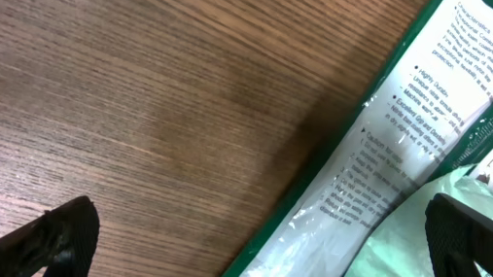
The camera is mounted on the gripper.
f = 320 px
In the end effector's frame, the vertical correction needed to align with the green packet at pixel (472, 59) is 27 millimeters up.
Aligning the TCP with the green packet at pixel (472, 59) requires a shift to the right.
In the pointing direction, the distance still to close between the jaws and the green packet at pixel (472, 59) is 68 millimeters.
